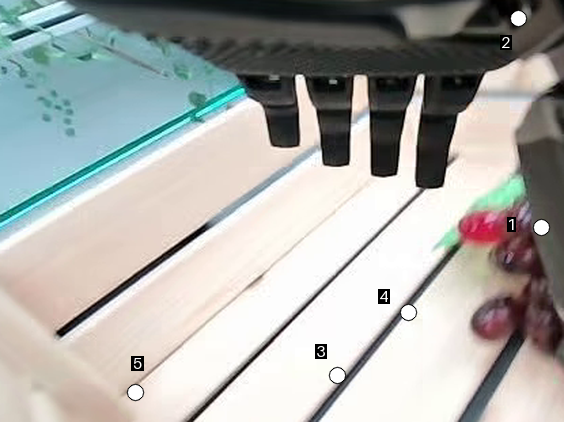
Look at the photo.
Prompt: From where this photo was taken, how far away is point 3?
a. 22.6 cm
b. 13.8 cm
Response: a

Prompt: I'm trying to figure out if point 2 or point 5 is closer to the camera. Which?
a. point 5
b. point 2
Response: b

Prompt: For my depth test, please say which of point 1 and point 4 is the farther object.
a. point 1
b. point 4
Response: b

